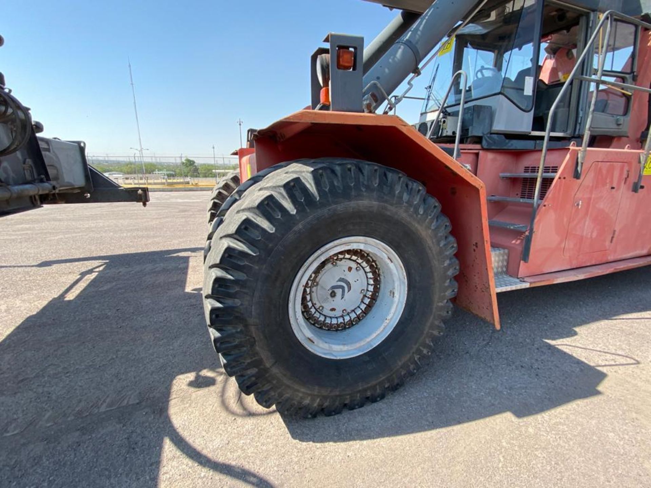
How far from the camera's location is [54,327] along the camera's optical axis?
308 centimetres

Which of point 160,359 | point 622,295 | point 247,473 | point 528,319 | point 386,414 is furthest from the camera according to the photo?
point 622,295

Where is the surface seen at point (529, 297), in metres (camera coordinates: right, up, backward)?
(2.34, -0.61, -3.74)

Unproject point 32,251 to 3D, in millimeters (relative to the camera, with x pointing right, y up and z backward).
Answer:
(-5314, -132, -5898)

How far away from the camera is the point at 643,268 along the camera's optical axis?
480 cm

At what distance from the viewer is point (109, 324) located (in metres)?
3.12

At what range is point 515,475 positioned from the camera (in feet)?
5.29

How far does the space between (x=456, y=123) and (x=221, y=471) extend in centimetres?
375

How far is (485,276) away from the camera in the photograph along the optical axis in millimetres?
2381

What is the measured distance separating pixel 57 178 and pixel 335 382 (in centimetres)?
362

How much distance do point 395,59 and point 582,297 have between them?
334 centimetres

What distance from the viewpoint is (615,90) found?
11.9 feet

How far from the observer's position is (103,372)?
2414mm

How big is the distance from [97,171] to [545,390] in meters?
5.26

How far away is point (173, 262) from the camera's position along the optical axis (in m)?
5.13

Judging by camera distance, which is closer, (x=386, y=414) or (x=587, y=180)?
(x=386, y=414)

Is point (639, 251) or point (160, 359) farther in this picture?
point (639, 251)

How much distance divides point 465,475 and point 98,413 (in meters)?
2.13

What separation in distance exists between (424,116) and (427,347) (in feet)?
10.9

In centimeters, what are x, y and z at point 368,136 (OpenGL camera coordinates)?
(30, 76, -229)

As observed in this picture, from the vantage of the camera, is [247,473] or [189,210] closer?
[247,473]

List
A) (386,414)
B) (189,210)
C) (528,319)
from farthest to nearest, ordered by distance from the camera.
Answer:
(189,210) → (528,319) → (386,414)

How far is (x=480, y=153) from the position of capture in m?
3.31
